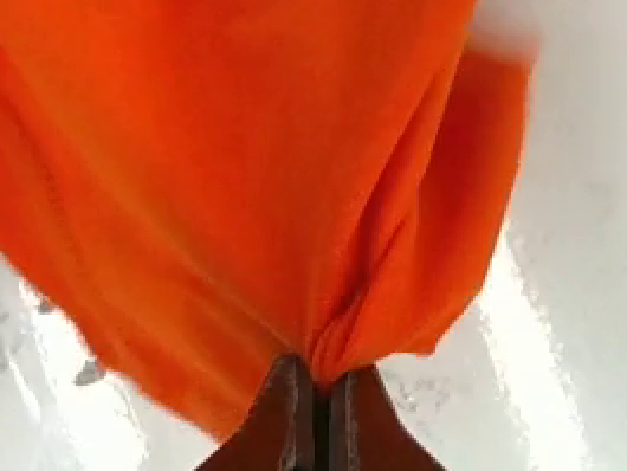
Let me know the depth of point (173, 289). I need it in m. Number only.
0.247

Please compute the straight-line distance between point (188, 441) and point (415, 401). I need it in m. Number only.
0.073

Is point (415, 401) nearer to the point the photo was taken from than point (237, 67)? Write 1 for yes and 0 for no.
0

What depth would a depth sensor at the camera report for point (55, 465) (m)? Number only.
0.286

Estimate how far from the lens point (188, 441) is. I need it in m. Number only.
0.289

